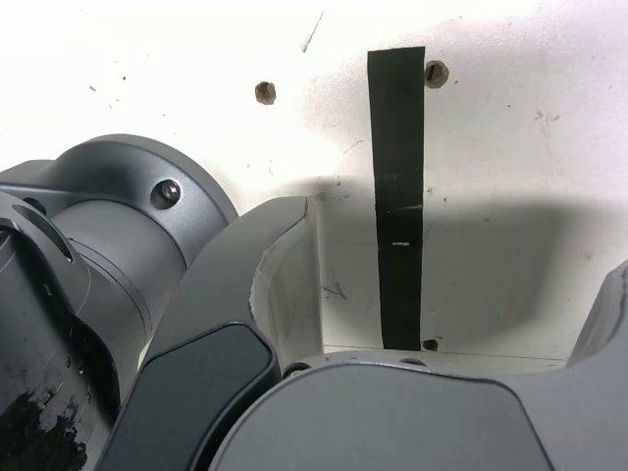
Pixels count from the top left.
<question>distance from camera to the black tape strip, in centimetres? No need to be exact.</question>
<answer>14 cm</answer>
